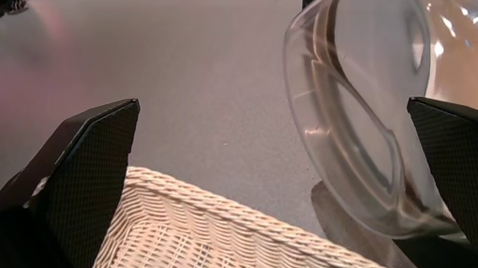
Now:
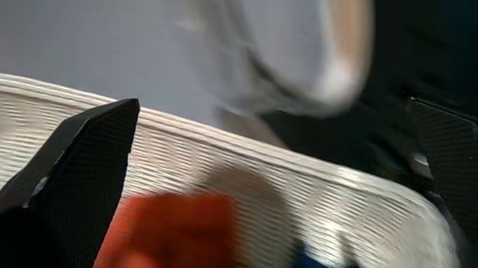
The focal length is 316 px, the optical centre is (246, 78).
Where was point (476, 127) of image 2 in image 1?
on the gripper
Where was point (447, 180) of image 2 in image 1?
on the gripper
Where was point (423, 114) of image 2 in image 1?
on the gripper
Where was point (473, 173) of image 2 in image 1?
on the gripper
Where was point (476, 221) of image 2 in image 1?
on the gripper
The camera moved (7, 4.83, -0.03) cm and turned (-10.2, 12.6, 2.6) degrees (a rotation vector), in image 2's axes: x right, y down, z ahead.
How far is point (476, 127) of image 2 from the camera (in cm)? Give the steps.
Same point in image 1: it moves with the camera, so can't triangulate
Depth: about 7.6 cm
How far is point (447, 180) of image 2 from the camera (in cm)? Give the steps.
Same point in image 1: it moves with the camera, so can't triangulate
Depth: about 8.6 cm
